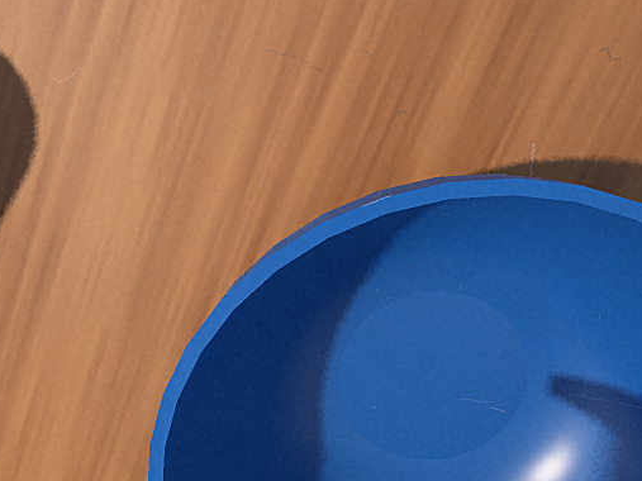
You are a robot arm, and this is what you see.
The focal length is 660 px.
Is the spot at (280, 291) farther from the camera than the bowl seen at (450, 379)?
no
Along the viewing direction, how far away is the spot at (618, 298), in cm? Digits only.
16.1
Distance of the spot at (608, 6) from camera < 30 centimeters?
yes
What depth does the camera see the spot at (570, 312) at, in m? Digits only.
0.173
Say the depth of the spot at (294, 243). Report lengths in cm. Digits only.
11.8
